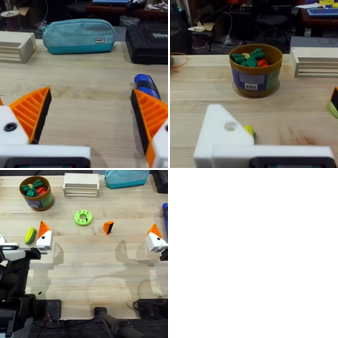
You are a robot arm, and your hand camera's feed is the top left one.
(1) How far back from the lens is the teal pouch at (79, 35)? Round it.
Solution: Around 55cm
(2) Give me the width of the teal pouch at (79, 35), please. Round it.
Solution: Around 11cm
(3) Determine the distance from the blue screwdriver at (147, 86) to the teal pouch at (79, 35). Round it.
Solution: Around 28cm
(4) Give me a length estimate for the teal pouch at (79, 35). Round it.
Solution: Around 24cm
